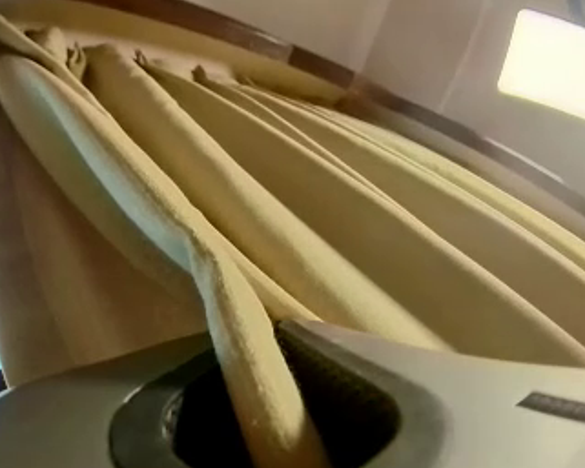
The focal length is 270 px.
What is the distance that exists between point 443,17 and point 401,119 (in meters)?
0.905

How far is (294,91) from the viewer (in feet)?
2.902

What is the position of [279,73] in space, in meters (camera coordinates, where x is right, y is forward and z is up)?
(-0.035, 0.742, 0.488)

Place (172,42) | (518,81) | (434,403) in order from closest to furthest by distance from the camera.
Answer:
(434,403) → (172,42) → (518,81)

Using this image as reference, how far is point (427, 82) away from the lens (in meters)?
1.356

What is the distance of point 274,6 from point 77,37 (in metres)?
1.033

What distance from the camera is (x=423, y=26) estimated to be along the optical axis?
1259 millimetres

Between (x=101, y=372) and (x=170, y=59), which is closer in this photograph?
(x=101, y=372)

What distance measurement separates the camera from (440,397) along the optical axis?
0.202 ft

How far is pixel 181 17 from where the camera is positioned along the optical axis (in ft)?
1.428

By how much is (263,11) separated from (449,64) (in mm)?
1067

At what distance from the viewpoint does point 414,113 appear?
93.4 centimetres

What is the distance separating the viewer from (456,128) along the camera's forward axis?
2.779 feet

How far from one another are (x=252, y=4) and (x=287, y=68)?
645mm

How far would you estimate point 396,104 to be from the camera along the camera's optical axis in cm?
96.7

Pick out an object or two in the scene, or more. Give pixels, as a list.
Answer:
- bright lamp [567, 64]
- curtain [243, 361]

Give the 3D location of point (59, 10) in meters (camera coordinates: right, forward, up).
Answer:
(-0.430, 0.294, 0.394)
